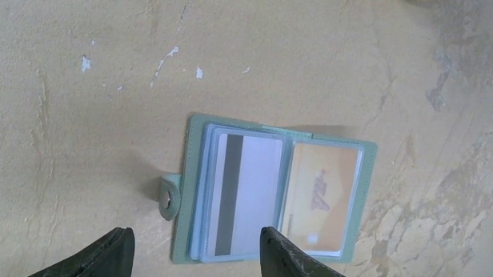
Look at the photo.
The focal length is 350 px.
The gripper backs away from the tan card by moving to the left.
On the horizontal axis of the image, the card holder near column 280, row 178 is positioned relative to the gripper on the right.
